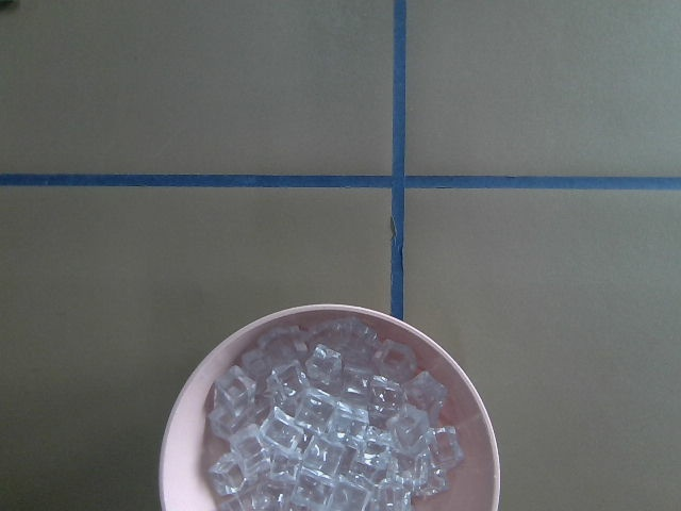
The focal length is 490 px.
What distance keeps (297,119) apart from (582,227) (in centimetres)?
24.6

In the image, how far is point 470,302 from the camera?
39.3 centimetres

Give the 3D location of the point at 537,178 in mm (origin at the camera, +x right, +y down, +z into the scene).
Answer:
(158, -61, 398)

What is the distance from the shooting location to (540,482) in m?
0.382

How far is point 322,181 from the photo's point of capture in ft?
1.315

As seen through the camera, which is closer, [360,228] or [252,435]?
[252,435]

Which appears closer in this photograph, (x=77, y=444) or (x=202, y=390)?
(x=202, y=390)

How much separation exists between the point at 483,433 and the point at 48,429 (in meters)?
0.337

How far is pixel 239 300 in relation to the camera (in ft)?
1.301

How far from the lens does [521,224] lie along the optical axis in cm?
39.6

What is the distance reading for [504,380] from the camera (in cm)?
38.8

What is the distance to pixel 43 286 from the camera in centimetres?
40.1

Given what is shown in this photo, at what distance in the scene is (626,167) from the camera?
0.396 m

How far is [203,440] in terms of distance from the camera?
34.0cm

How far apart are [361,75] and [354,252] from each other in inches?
5.79

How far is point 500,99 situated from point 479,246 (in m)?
0.122

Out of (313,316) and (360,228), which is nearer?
(313,316)

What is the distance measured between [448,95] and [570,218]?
14.0cm

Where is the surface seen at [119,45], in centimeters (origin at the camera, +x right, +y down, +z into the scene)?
(-18.7, -17.6, 41.3)

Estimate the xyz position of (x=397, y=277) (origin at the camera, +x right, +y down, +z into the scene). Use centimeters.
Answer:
(4.5, 1.9, 39.5)
